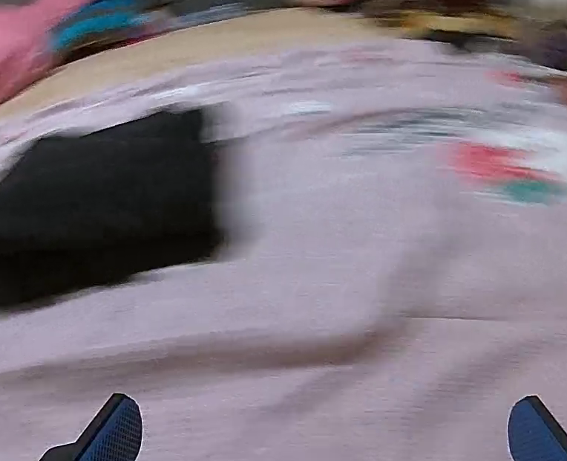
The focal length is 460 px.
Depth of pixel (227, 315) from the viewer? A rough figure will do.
221 mm
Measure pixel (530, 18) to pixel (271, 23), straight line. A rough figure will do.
1036 mm
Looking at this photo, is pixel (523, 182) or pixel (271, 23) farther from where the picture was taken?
Pixel (271, 23)
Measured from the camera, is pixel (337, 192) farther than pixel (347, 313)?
Yes
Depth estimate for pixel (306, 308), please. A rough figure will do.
213 mm
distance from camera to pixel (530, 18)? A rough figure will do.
1510 mm
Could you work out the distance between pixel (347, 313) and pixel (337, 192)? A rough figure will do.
131 mm
